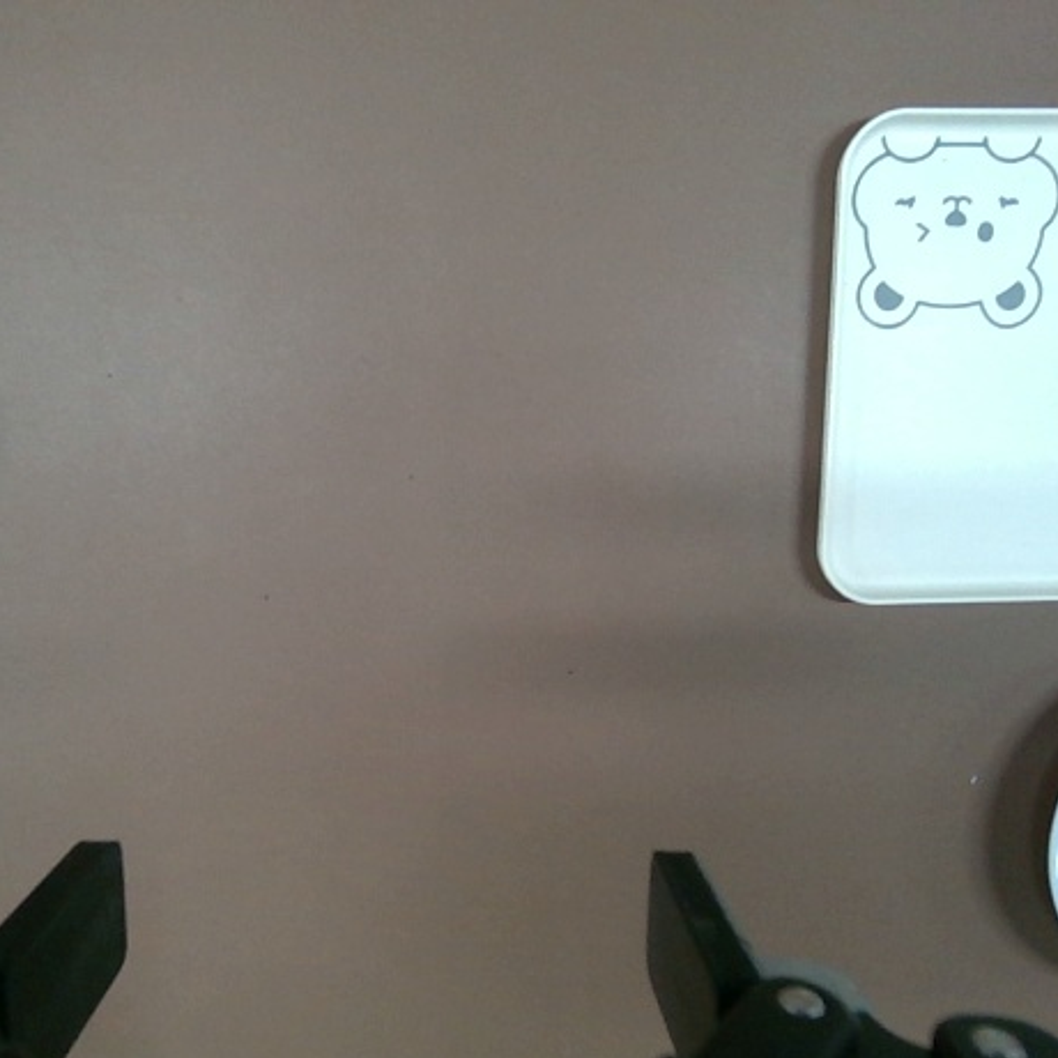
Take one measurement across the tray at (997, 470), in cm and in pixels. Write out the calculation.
Physical span ≈ 26.8 cm
Opposite edges: (995, 111), (995, 599)
Apparent span = 599 - 111 = 488 px
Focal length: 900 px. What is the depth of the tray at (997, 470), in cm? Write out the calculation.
Distance = focal length * physical span / apparent span = 900 * 26.8 / 488 = 49.4 cm
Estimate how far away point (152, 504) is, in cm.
49.5
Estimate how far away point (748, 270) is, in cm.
48.6
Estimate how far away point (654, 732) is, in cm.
52.5
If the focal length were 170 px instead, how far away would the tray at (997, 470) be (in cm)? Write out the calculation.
Distance = focal length * physical span / apparent span = 170 * 26.8 / 488 = 9.3 cm
